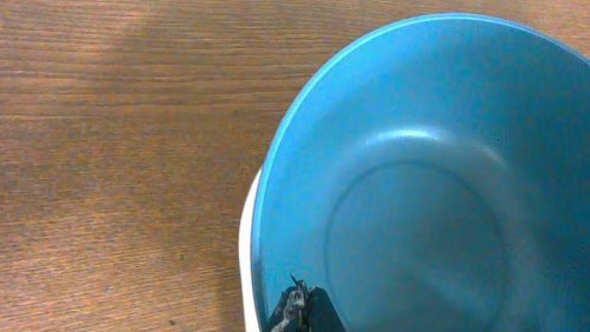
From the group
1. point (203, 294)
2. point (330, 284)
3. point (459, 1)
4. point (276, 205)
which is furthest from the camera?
point (459, 1)

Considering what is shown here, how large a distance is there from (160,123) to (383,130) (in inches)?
4.75

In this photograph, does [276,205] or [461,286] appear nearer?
[276,205]

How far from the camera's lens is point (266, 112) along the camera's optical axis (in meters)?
0.228

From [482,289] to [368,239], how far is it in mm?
60

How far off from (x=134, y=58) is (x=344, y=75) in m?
0.138

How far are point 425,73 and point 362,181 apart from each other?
56 millimetres

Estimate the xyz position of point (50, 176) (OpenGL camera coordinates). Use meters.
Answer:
(-0.122, -0.005, -0.195)

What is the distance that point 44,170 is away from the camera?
0.196 meters

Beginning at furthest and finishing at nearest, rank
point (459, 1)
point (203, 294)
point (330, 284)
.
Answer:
point (459, 1), point (203, 294), point (330, 284)

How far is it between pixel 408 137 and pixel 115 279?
0.514 ft

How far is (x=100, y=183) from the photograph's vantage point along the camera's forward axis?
0.651ft

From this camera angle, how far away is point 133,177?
202 millimetres

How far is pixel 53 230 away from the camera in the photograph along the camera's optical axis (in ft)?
0.617

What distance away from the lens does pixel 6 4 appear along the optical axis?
21.8cm

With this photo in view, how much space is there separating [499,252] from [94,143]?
0.213 meters

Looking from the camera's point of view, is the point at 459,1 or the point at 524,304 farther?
the point at 459,1

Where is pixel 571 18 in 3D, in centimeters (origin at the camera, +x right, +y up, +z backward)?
(23.1, 12.3, -30.7)

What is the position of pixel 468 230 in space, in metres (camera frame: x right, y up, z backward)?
(0.085, -0.031, -0.183)

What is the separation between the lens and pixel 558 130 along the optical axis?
0.162 m

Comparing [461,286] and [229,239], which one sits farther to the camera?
[229,239]

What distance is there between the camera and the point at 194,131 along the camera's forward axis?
21.6 cm

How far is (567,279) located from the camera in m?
0.163
